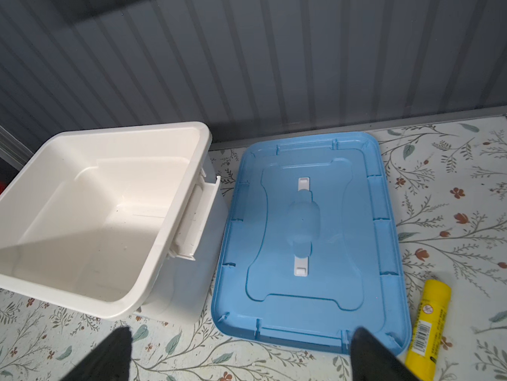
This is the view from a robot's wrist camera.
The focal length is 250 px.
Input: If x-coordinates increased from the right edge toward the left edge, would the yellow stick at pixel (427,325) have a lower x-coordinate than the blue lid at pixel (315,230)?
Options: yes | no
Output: yes
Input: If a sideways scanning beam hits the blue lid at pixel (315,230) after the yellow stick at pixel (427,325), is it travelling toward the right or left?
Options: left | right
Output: left
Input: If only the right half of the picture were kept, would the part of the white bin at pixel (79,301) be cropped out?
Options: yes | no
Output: yes
